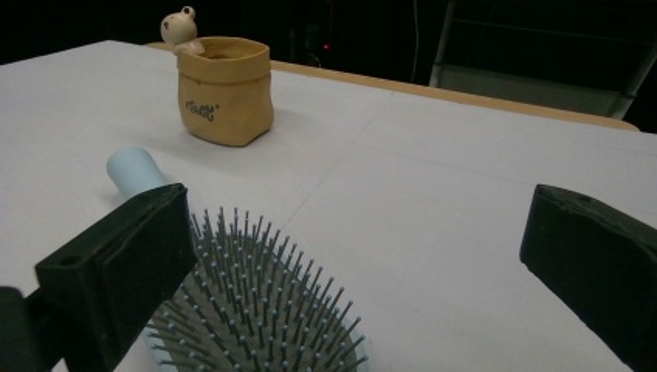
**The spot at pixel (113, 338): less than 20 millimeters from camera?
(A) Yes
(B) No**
(B) No

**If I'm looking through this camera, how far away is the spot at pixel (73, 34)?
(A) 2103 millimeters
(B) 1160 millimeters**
(B) 1160 millimeters

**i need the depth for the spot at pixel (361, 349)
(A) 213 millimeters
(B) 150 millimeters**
(B) 150 millimeters

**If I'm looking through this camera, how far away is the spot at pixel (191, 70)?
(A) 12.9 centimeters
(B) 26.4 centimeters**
(B) 26.4 centimeters

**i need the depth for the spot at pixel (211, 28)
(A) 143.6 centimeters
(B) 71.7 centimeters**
(A) 143.6 centimeters

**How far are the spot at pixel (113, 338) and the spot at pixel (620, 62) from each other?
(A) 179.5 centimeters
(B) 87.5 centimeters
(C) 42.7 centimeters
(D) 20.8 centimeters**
(A) 179.5 centimeters

